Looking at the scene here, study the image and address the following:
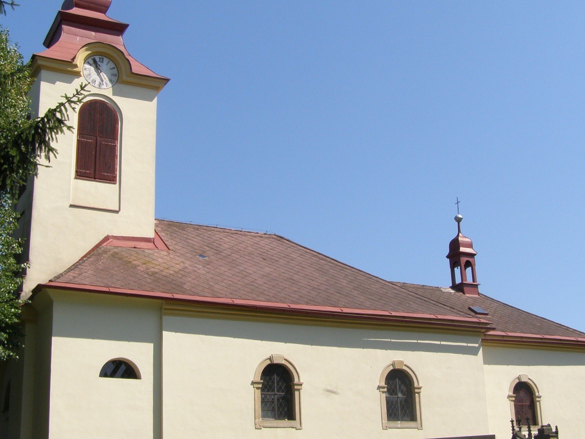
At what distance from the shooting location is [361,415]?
1790cm

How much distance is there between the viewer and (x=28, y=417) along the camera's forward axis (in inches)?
627

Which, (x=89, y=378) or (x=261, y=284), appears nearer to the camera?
(x=89, y=378)

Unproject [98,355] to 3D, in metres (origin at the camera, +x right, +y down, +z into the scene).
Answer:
(-3.91, 2.75, 15.75)

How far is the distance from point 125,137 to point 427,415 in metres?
10.2

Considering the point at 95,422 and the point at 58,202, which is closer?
the point at 95,422

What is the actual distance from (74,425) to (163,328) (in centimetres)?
264

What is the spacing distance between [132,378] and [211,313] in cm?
219

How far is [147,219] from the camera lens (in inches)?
762

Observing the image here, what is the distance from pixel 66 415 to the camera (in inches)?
591

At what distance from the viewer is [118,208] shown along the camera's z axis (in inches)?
749

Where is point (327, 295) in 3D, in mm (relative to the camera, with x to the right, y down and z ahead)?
(870, 1855, 19106)

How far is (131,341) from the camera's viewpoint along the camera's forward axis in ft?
52.9

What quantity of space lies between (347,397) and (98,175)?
8024 mm

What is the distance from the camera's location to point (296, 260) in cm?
2118

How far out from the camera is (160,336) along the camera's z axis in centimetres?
1638

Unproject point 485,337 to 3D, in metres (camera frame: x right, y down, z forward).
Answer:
(5.23, 3.20, 21.05)

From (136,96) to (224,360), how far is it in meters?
7.61

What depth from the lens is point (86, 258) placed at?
57.4 ft

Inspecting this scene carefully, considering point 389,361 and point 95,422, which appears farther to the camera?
point 389,361

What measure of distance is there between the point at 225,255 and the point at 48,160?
7.24 metres
